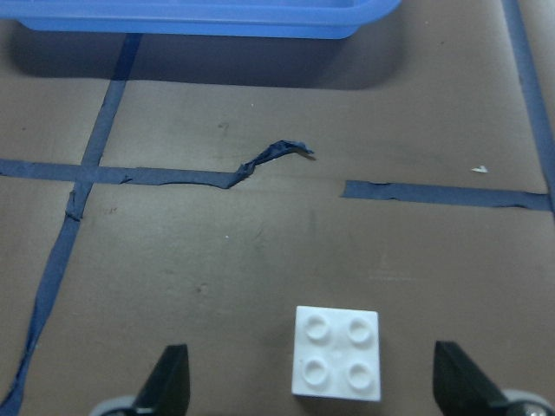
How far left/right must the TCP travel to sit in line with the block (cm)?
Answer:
0.9 centimeters right
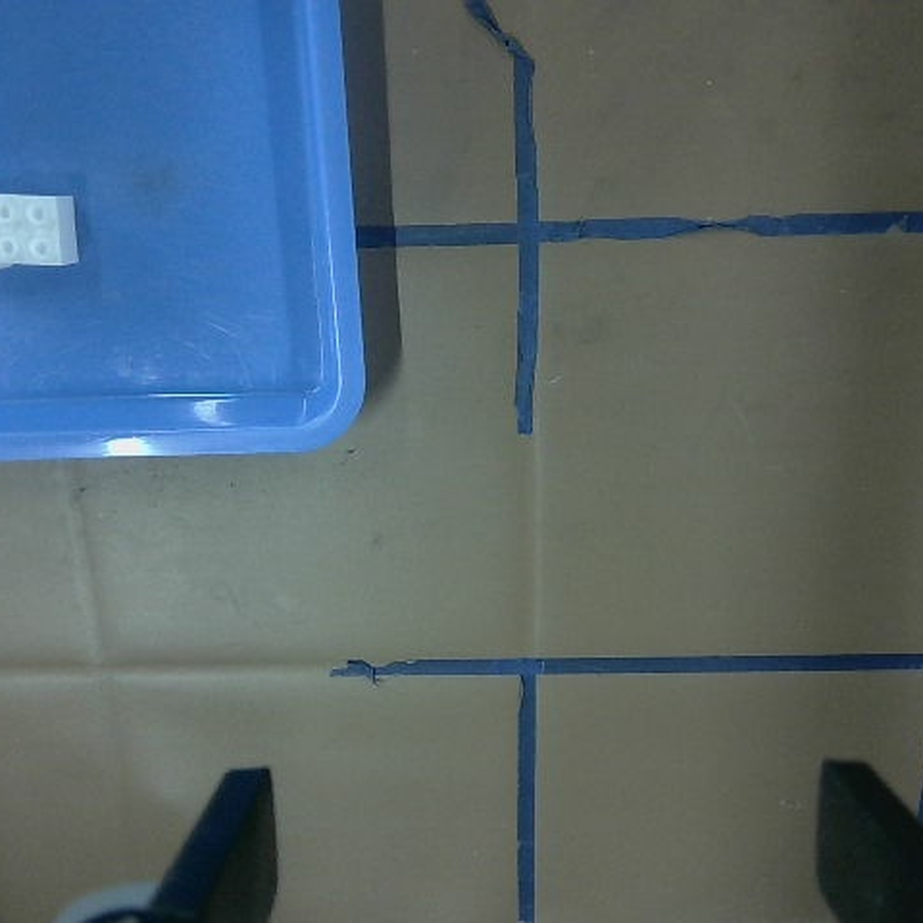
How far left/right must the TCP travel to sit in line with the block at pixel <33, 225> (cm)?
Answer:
22.1 centimeters left
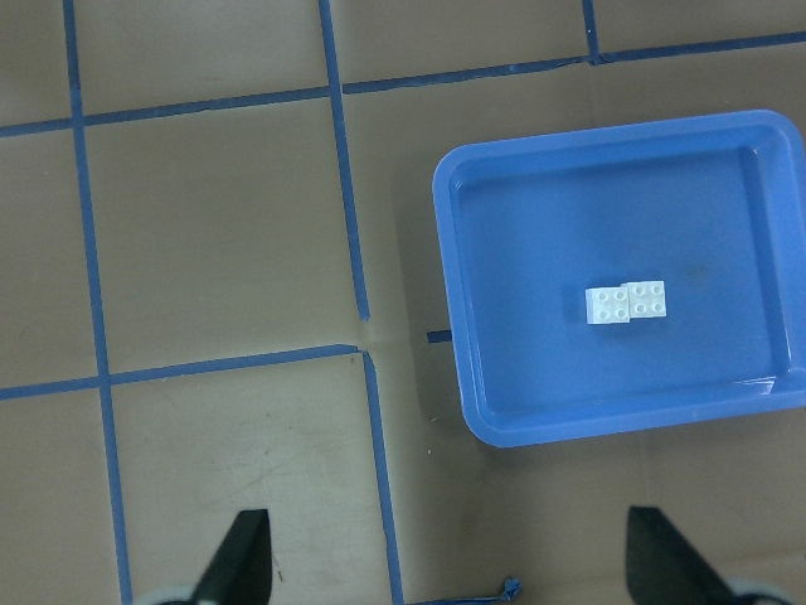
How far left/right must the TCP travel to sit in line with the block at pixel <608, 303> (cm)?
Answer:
16.7 centimeters right
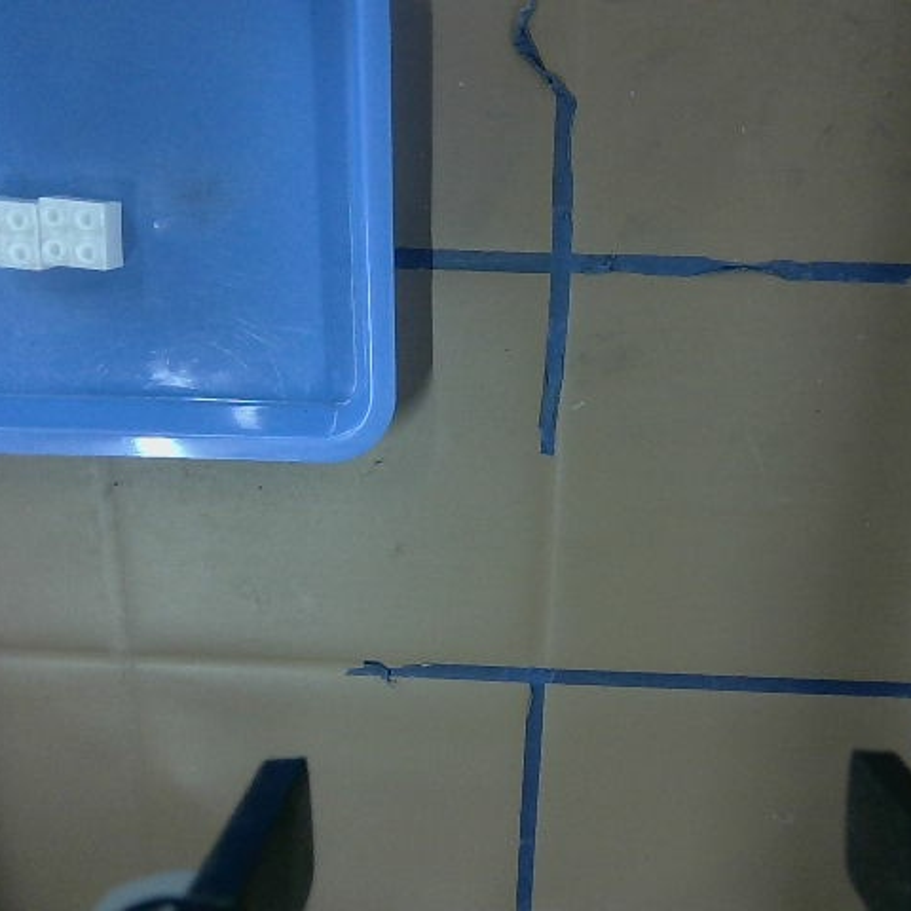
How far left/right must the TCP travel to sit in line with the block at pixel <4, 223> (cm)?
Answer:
25.7 centimeters left
